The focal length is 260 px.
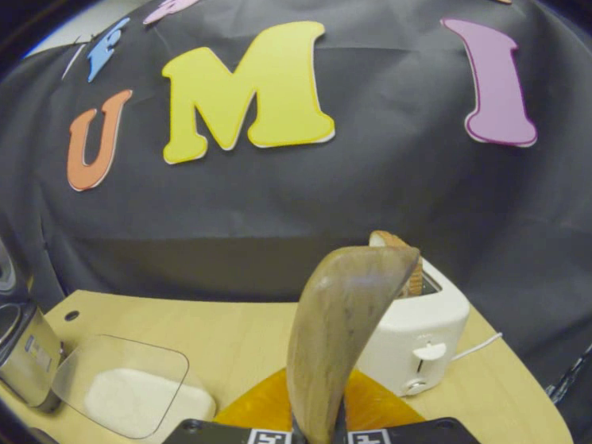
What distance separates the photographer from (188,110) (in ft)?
1.484

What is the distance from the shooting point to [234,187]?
1.522 ft

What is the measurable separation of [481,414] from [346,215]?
1.321 ft

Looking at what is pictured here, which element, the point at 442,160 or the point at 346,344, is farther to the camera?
the point at 442,160

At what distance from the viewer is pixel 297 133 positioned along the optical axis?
0.407 m

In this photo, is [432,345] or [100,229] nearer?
[432,345]

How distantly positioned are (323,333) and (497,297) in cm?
55.4

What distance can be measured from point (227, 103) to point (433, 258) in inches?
19.72

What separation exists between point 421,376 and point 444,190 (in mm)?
317

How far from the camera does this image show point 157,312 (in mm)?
519

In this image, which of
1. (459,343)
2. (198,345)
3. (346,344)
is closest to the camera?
(346,344)

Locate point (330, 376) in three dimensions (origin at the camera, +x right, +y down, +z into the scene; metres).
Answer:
(0.010, 0.053, 0.067)

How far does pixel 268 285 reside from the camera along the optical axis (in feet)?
1.721

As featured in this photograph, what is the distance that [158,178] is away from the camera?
1.648 feet

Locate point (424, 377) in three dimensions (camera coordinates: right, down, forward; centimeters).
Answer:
(14.9, 19.6, 22.3)

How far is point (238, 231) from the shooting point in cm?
47.9

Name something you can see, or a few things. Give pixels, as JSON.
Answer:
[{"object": "rice bowl", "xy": [126, 388]}]

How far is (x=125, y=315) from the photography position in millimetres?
505
